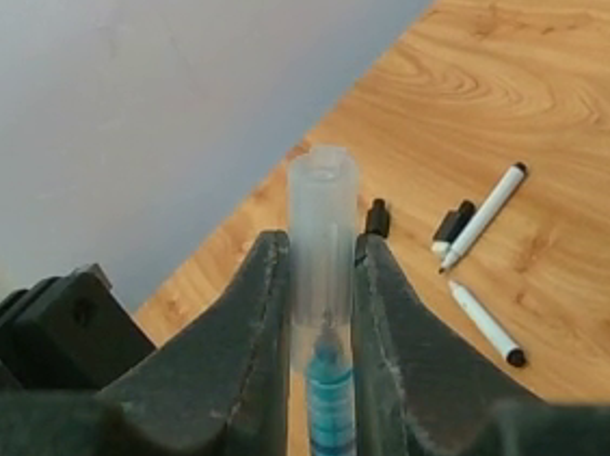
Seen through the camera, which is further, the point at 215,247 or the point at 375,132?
the point at 215,247

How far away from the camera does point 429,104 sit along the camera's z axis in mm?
653

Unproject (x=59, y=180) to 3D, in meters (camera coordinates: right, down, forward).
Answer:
(-0.216, -0.043, 0.748)

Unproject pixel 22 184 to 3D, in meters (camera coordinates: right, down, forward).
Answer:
(-0.245, -0.039, 0.738)

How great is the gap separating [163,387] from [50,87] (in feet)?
2.231

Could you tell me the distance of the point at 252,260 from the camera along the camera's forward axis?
0.131 m

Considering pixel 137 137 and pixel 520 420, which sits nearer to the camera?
pixel 520 420

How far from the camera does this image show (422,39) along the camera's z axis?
0.727 m

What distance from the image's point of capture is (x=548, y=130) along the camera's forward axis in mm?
536

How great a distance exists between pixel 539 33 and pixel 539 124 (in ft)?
0.341

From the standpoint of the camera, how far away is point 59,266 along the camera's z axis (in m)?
0.775

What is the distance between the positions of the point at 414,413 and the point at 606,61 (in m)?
0.519

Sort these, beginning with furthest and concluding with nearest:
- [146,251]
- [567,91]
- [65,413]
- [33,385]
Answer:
[146,251]
[567,91]
[33,385]
[65,413]

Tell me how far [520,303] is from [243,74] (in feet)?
1.332

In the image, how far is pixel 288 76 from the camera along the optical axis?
2.608 ft

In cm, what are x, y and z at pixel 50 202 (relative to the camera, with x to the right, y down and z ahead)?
(-22.5, -2.4, 75.3)

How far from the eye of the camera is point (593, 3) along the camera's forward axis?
1.937 feet

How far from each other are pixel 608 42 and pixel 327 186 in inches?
18.75

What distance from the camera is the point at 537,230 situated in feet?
1.599

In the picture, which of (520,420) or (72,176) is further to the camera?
(72,176)

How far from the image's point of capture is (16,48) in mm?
697

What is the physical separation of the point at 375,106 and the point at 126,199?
246mm

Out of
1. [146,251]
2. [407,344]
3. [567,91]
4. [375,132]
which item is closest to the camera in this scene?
[407,344]
